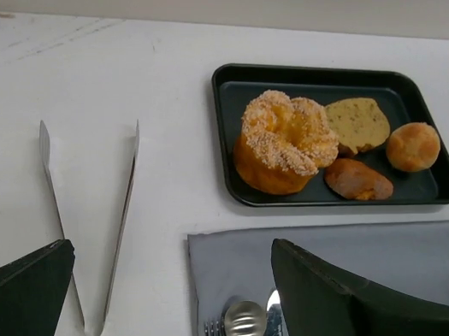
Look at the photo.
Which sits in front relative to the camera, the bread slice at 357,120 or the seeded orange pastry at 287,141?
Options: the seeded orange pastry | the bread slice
the seeded orange pastry

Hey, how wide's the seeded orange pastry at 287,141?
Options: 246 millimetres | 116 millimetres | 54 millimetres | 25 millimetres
116 millimetres

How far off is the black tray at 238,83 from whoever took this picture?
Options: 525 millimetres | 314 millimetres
525 millimetres

